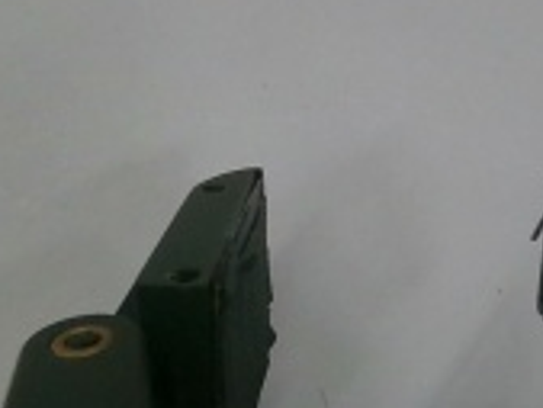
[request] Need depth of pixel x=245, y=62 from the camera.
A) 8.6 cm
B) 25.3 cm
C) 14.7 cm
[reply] C) 14.7 cm
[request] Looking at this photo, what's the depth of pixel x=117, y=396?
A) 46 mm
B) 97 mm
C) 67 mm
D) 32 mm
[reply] C) 67 mm
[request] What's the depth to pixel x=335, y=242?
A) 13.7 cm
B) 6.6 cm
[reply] A) 13.7 cm
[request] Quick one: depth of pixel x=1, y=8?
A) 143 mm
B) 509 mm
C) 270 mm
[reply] A) 143 mm
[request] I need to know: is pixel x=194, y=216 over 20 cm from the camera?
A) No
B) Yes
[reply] A) No
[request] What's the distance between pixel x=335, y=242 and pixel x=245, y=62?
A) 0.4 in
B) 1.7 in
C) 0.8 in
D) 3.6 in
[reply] B) 1.7 in
